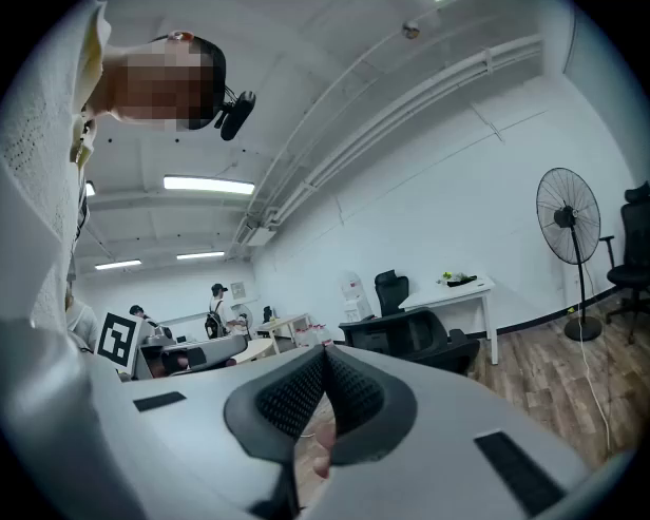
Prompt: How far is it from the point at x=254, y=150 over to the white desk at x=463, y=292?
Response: 11.8 feet or so.

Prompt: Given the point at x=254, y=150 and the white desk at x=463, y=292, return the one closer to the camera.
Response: The white desk at x=463, y=292 is in front.

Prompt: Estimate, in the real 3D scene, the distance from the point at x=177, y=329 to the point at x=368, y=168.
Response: Close to 20.6 feet.

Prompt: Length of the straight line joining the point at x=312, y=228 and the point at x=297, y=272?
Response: Straight line: 3.8 feet.

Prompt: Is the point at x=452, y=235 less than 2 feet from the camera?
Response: No.

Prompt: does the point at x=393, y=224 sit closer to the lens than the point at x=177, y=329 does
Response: Yes.

